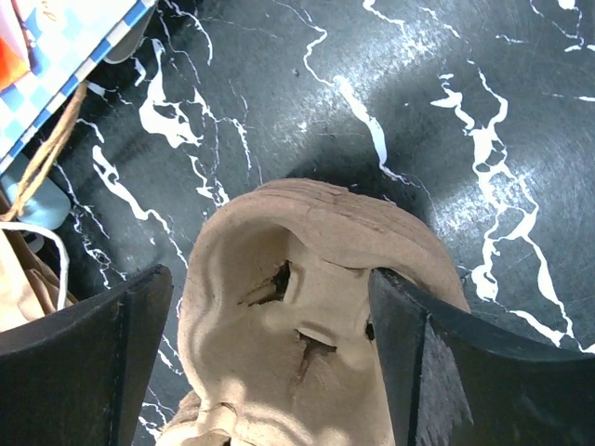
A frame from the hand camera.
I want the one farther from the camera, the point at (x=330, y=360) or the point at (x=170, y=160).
point at (x=170, y=160)
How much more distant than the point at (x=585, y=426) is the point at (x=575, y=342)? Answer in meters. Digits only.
0.161
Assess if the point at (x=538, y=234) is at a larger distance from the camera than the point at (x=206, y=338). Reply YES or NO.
YES.
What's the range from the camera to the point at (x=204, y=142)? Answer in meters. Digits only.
0.223
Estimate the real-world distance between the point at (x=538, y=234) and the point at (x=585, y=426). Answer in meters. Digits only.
0.172
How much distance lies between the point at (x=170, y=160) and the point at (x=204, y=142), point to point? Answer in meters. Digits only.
0.024
